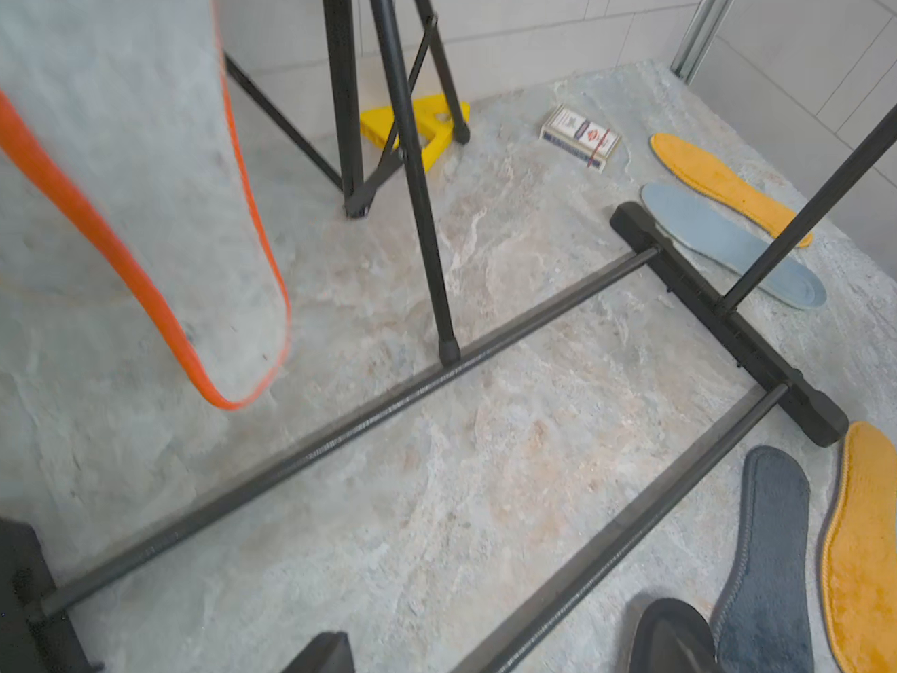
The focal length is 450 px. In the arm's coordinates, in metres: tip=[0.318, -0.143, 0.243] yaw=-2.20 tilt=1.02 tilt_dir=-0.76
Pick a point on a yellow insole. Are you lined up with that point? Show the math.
Yellow insole: pixel (864, 583)
Going straight down, the gripper lands at: (429, 666)
Offset right in the image ≈ 0.362 m
Offset up in the image ≈ 0.057 m
Image right, in the arm's axes = (cos(yaw), sin(yaw)) = (cos(-2.20), sin(-2.20)) = (-0.589, -0.808)
Image up, in the arm's axes = (-sin(yaw), cos(yaw)) = (0.808, -0.589)
Move = offset right · image right + offset up · image up = 0.362 · (-0.589, -0.808) + 0.057 · (0.808, -0.589) = (-0.167, -0.326) m
Target = tip + move = (0.318, -0.143) + (-0.167, -0.326) = (0.151, -0.469) m
Distance to move = √((-0.167)² + (-0.326)²) = 0.366 m
Lined up (within 0.02 m)? 0.366 ≥ 0.02, so no
